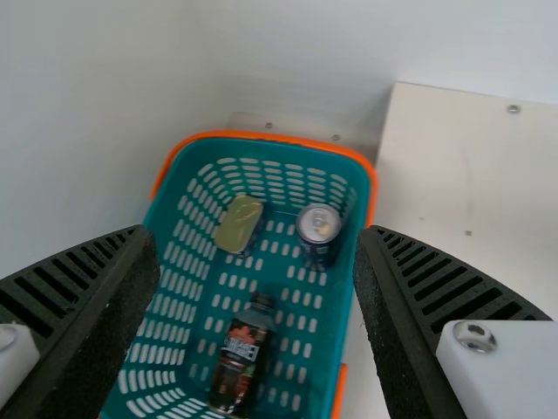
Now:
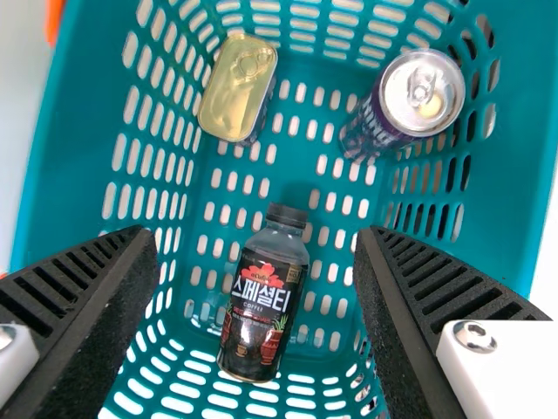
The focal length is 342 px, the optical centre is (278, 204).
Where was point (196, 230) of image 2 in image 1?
[206, 312]
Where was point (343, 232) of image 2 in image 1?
[303, 317]
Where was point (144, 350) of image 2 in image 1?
[156, 386]
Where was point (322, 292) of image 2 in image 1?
[287, 362]
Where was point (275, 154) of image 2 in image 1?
[261, 264]
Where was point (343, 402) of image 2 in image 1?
out of view
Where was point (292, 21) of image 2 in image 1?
[270, 189]
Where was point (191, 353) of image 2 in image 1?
[190, 399]
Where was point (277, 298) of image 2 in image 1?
[249, 351]
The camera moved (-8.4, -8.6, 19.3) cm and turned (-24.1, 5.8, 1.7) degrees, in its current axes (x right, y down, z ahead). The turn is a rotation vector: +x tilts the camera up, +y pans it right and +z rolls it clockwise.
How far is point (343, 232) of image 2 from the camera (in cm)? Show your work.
Match in image 1: (303, 317)
Lens distortion: small
Corrected for the turn = (303, 317) rotated by (24.1, -5.8, -1.7) degrees = (269, 169)
Parallax in x = 269 - 343 = -74 px
Pixels from centre = 269 - 278 = -9 px
Depth = (focal length × move right - pixels from centre × move ahead) / parallax = (342 × (-8.4) - (-9) × 19.3) / (-74) = (-2872.8 - (-173.7)) / (-74) = -2699.1 / (-74) = 36.5 cm
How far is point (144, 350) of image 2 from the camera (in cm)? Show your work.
Match in image 1: (156, 386)
Lens distortion: small
Corrected for the turn = (156, 386) rotated by (24.1, -5.8, -1.7) degrees = (136, 234)
Parallax in y = 234 - 350 = -116 px
Pixels from centre = 234 - 204 = 30 px
Depth = (focal length × move down - pixels from centre × move ahead) / parallax = (342 × (-8.6) - 30 × 19.3) / (-116) = (-2941.2 - 579) / (-116) = -3520.2 / (-116) = 30.3 cm
